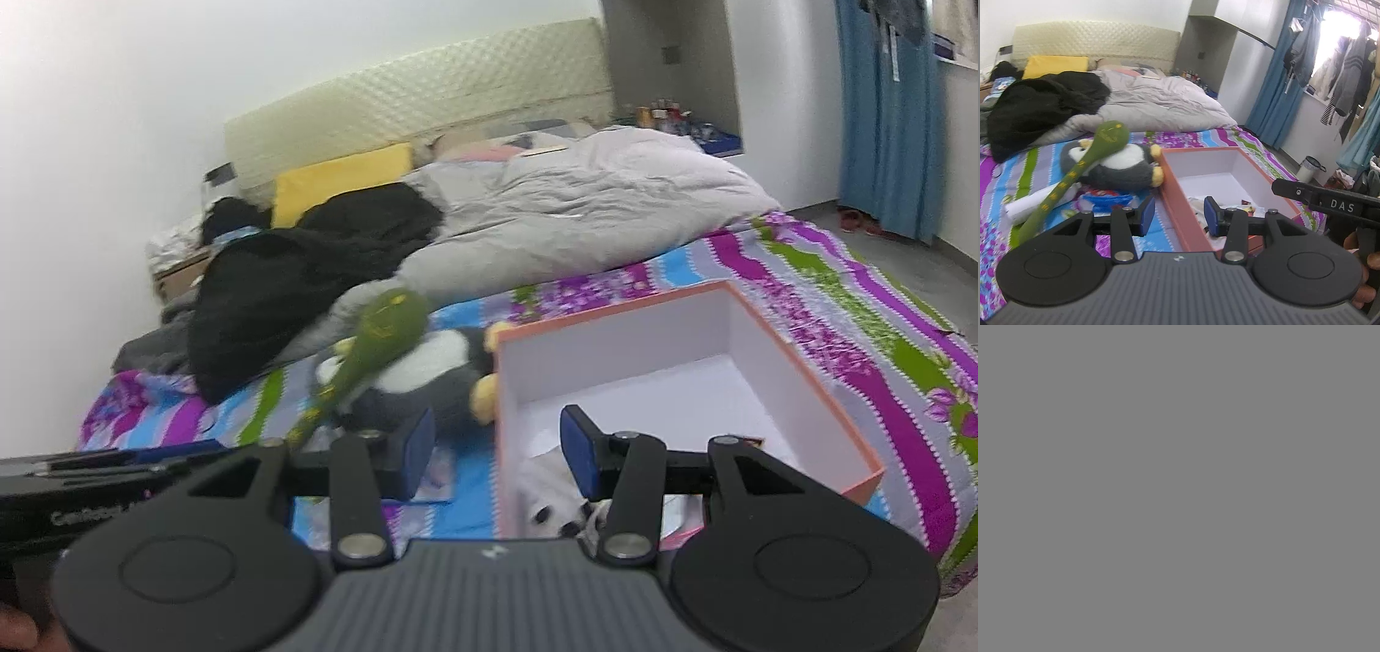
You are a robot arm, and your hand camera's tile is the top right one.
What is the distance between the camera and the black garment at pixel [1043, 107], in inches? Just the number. 20.1
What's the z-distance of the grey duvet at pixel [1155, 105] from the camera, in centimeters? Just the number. 86.5
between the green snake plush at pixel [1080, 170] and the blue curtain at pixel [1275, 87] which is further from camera blue curtain
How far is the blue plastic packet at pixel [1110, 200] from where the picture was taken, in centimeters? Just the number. 42.9
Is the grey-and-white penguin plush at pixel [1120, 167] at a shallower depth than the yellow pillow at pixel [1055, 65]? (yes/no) yes
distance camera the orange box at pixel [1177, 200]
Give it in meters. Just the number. 0.441
